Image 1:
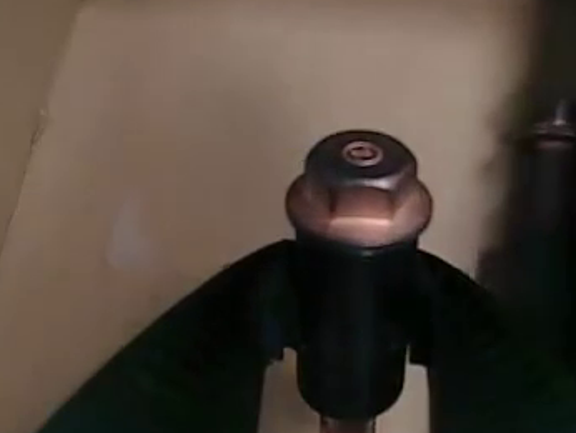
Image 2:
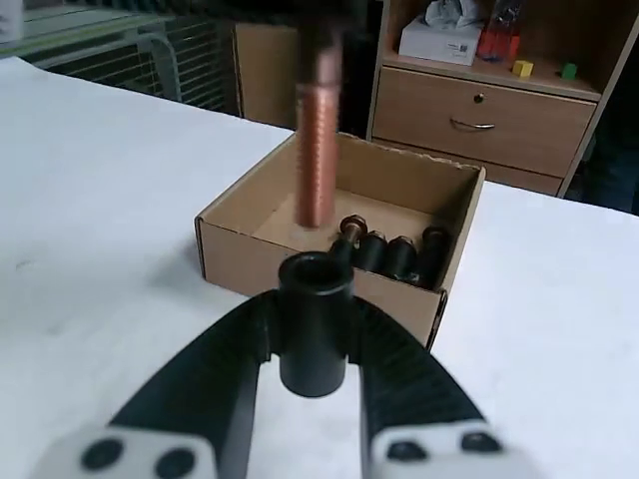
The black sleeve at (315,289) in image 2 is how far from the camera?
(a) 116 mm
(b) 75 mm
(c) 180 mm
(a)

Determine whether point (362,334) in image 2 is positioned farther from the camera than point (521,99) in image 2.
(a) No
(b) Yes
(a)

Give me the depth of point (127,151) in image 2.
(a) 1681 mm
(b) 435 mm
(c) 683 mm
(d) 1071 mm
(b)

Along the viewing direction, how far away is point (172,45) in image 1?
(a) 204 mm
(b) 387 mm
(a)

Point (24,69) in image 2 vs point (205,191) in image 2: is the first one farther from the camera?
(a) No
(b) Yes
(b)

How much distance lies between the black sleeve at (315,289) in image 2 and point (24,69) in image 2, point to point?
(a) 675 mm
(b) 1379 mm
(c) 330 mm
(a)

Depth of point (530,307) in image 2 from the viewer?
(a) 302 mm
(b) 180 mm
(a)

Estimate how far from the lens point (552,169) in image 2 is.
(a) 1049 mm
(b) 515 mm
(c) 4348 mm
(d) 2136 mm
(a)

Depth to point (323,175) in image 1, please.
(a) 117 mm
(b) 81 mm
(a)

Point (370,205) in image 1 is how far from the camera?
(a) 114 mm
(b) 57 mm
(a)

